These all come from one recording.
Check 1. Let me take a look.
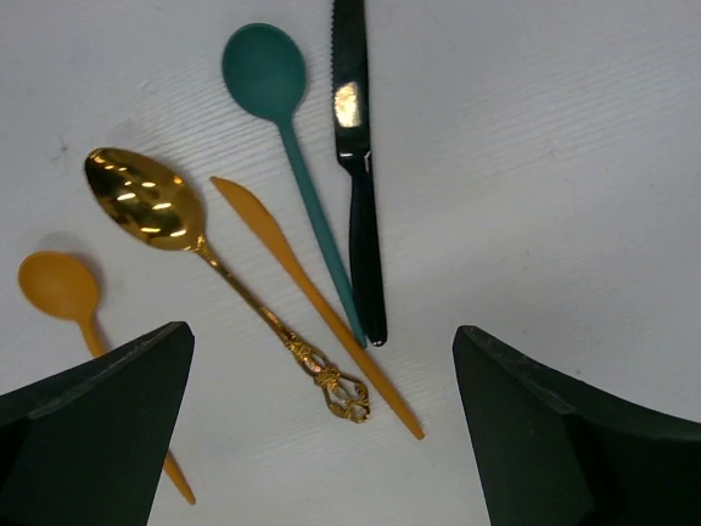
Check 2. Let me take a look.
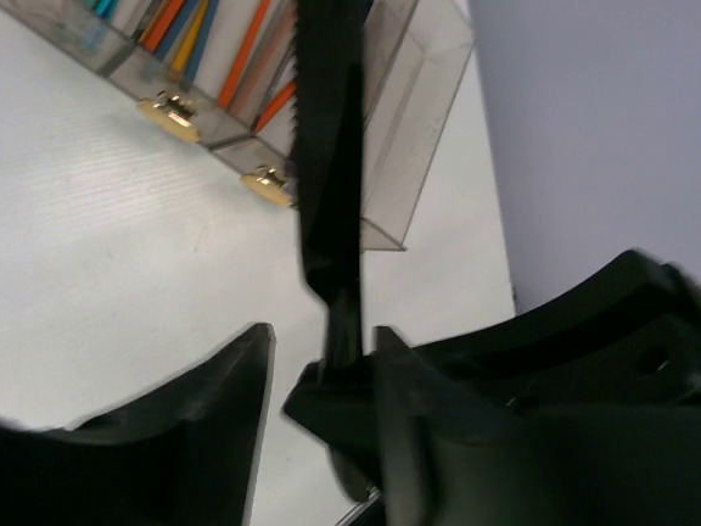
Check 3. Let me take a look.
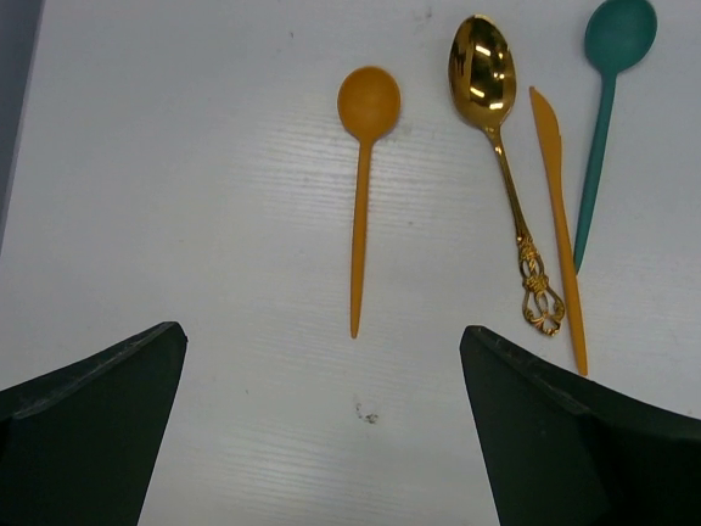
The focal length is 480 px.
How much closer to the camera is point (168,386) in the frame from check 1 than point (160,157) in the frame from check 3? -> 0.207 m
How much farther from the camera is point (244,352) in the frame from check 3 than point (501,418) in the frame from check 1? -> 0.210 m
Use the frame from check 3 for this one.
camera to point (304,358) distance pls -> 0.313 m
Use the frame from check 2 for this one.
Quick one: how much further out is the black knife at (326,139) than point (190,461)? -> 0.035 m
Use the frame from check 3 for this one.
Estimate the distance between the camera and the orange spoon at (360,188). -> 0.317 m
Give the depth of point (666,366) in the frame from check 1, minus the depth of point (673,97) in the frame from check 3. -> -0.045 m
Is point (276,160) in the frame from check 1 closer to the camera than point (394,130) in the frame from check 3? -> Yes
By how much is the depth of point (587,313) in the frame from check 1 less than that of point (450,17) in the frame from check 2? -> 0.172 m
